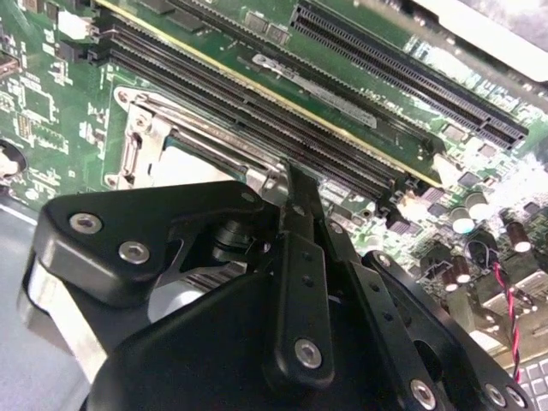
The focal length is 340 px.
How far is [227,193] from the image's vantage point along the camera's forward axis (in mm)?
113

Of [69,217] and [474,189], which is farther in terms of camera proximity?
[474,189]

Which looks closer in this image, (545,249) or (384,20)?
(384,20)

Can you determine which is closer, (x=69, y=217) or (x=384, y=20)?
(x=69, y=217)

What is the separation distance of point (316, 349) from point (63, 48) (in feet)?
0.464

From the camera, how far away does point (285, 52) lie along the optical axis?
0.421 feet

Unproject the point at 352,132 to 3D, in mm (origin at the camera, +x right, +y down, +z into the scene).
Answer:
(26, -23, 111)

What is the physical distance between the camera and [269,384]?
0.063m

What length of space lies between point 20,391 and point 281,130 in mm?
185

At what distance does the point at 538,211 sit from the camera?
14.2 centimetres

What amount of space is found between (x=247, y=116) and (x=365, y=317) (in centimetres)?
9.7

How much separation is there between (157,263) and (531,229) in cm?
15.8

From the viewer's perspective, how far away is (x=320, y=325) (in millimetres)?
72

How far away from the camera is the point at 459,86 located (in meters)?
0.121

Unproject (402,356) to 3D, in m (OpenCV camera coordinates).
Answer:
(0.028, 0.033, 0.073)

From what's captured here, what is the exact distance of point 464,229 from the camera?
146 mm

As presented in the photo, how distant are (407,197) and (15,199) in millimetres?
250

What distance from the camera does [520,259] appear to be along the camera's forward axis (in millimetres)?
153

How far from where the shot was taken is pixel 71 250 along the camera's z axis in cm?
6.7

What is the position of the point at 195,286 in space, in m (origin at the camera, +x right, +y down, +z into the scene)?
(-0.054, 0.058, 0.237)

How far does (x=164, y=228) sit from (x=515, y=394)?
0.314 ft

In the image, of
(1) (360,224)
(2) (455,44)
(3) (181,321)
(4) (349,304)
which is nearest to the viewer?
(3) (181,321)

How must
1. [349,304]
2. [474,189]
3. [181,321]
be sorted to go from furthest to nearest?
1. [474,189]
2. [349,304]
3. [181,321]
